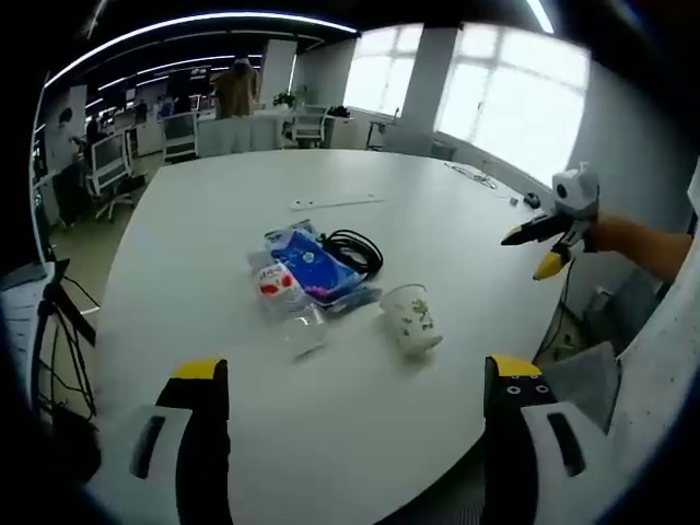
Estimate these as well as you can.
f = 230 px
Query: Does pixel (293,330) lie farther from the camera than pixel (277,187)? Reply YES or NO.
Result: NO
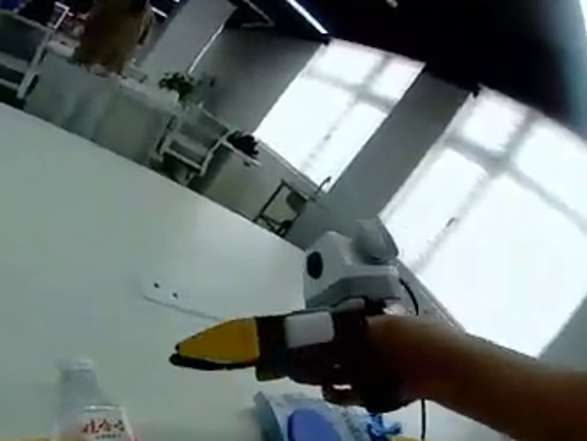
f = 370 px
Query: Does pixel (296,355) lie farther from the camera than pixel (507,245)? Reply YES or NO.
Result: NO
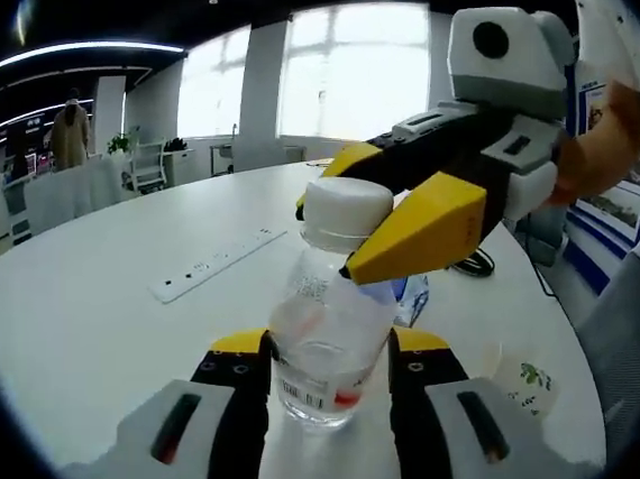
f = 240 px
Query: Does pixel (161,209) lie farther from the camera than pixel (261,175)? Reply YES or NO.
Result: NO
